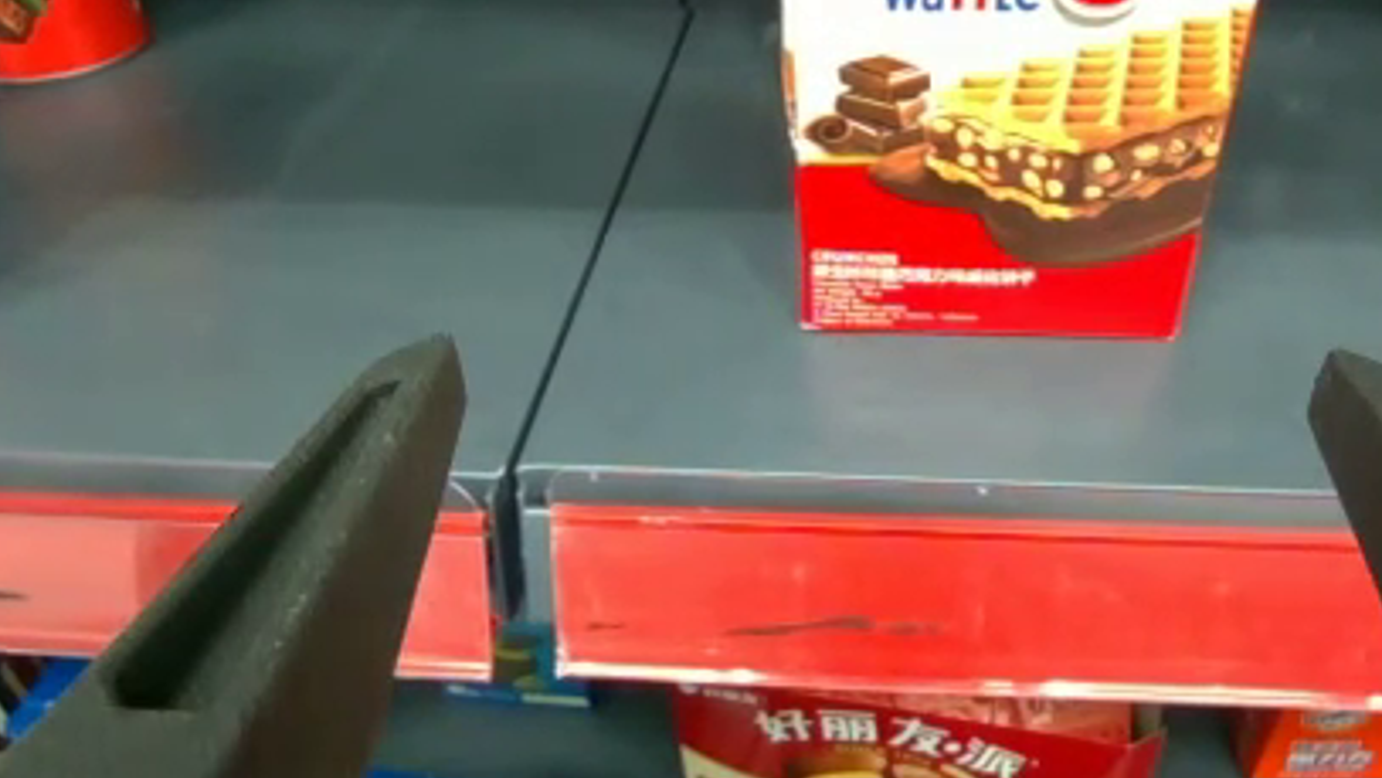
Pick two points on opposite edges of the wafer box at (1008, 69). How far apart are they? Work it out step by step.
True size ≈ 10.3 cm
Opposite edges: (782, 69), (1244, 69)
Size in the image = 1244 − 782 = 462 px
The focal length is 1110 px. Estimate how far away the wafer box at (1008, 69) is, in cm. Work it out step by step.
Distance = focal length × true size ÷ size in the image = 1110 × 10.3 ÷ 462 = 24.7 cm
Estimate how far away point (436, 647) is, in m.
0.263
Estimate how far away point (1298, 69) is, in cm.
41.8
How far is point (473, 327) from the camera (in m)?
0.305
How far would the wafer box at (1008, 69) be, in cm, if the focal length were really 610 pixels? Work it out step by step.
Distance = focal length × true size ÷ size in the image = 610 × 10.3 ÷ 462 = 13.6 cm
